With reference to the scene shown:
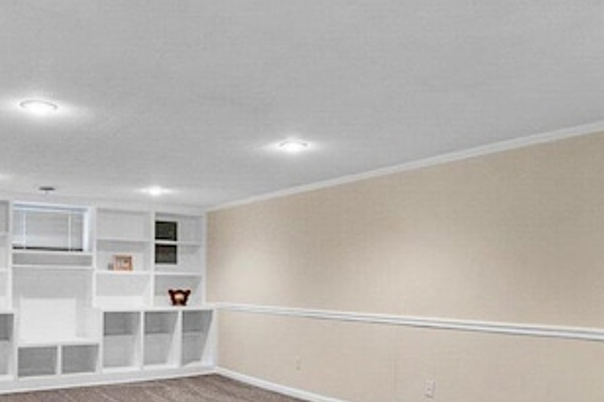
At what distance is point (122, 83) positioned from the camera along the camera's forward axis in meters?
3.02

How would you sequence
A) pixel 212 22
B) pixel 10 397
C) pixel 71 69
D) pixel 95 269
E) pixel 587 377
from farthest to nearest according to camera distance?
1. pixel 95 269
2. pixel 10 397
3. pixel 587 377
4. pixel 71 69
5. pixel 212 22

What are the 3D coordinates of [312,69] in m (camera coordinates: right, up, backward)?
(0.04, 0.59, -2.87)

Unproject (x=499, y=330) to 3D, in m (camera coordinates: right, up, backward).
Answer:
(1.40, -0.94, -4.35)

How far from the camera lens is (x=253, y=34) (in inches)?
97.0

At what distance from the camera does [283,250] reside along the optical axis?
656 centimetres

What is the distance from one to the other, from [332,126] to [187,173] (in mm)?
1993

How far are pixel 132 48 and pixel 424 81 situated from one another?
140 cm

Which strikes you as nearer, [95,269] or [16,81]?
[16,81]

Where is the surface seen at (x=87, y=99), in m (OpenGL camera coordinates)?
(-1.16, 0.54, -3.27)

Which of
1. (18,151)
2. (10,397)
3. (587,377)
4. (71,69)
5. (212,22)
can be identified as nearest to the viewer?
(212,22)

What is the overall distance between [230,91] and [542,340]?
2654mm

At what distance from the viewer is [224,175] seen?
5.59 m

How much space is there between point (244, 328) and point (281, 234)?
1.30 metres

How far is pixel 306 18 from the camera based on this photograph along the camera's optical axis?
2.33 metres

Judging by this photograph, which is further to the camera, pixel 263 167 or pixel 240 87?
pixel 263 167

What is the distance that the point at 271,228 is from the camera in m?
6.75

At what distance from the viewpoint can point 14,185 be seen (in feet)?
20.3

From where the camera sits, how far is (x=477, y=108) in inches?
142

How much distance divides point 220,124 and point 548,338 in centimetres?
257

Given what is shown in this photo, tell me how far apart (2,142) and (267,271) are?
3.30 meters

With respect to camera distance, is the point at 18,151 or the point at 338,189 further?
the point at 338,189

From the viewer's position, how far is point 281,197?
6.65 m
